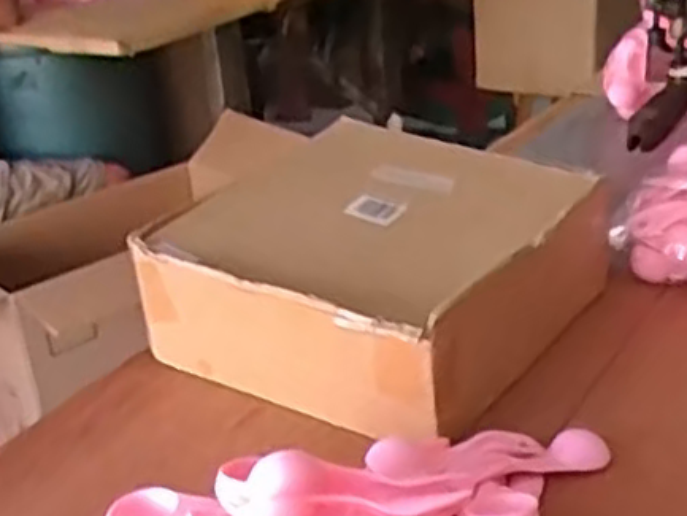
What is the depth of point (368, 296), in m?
0.69
